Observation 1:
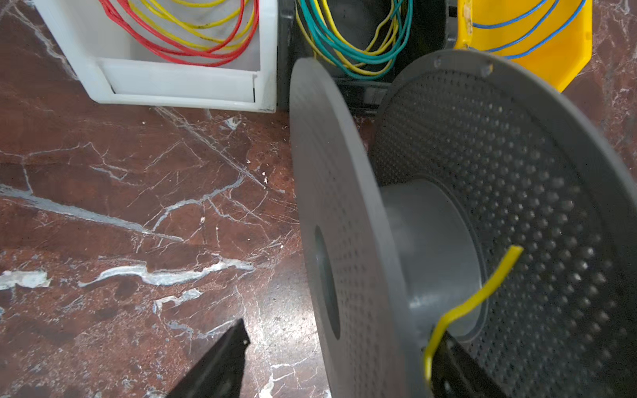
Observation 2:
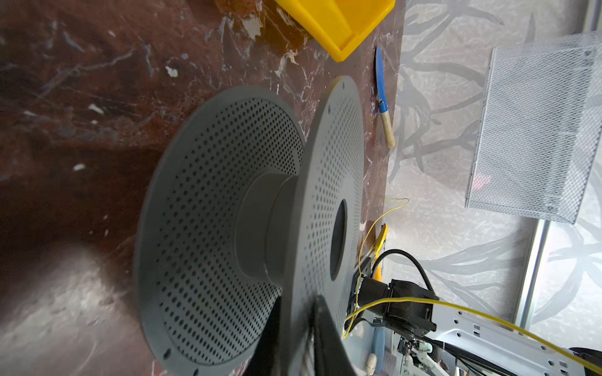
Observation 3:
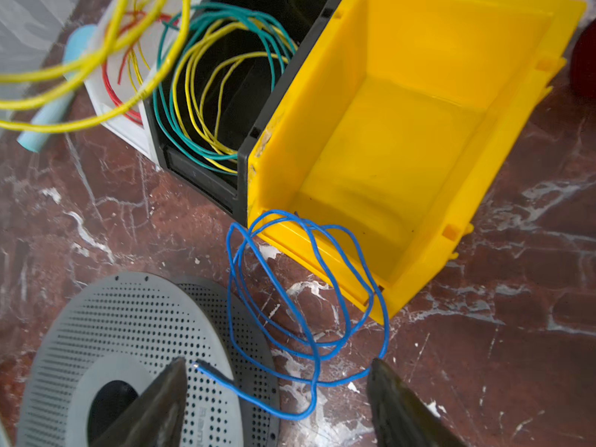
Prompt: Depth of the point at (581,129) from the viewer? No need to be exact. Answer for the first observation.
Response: 68 millimetres

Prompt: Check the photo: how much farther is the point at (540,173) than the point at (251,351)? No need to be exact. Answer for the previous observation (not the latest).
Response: 321 millimetres

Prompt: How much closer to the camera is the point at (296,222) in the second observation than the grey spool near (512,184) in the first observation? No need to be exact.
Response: 21 millimetres

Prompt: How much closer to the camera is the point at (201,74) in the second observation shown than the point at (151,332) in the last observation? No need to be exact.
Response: 32 millimetres

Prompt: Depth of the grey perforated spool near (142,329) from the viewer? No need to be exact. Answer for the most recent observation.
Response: 169 millimetres

